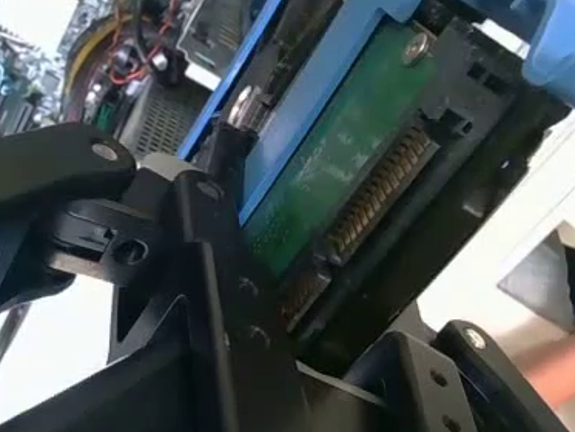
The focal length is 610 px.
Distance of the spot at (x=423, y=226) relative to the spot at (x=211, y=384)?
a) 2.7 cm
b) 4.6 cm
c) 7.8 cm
b
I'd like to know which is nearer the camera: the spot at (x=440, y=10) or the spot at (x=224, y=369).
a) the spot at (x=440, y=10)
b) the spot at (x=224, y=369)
b
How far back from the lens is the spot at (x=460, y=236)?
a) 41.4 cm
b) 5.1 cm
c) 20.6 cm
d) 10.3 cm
d
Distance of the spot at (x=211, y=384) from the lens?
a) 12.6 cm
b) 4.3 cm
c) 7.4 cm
c
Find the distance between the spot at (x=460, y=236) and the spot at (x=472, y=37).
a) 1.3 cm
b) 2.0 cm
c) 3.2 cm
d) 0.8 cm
c
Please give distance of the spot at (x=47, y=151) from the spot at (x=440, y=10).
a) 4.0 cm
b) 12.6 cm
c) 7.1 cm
c
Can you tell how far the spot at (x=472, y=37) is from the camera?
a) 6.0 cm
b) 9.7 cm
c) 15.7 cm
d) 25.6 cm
b
